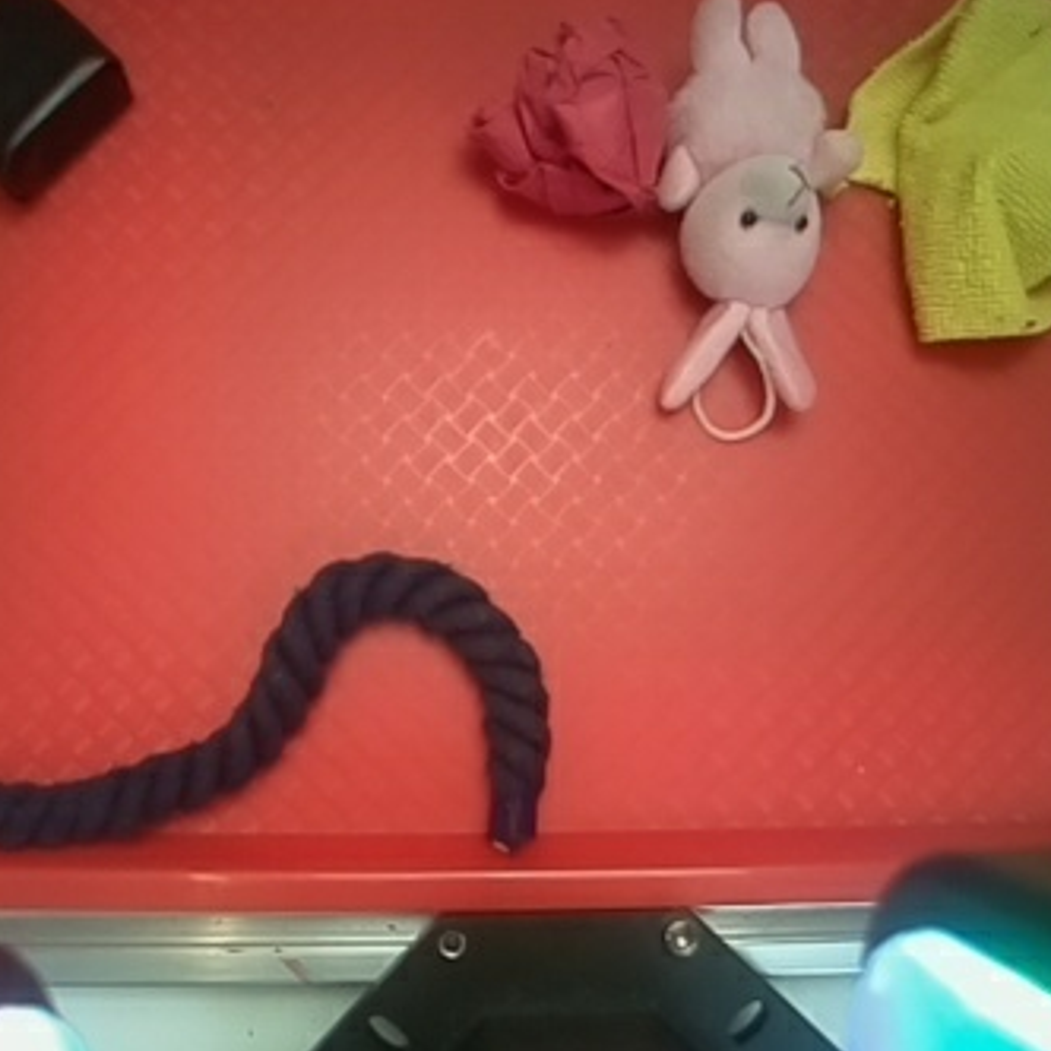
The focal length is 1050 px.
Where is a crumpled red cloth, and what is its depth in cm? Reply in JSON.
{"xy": [577, 121], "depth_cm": 25.1}
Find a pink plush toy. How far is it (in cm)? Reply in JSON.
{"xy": [742, 197], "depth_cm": 25.6}
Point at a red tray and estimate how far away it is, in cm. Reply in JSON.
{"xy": [473, 849], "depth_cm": 26.6}
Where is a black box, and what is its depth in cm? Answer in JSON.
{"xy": [17, 80], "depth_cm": 26.4}
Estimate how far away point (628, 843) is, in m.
0.270
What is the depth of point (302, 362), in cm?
28.3
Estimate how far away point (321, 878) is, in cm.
25.7
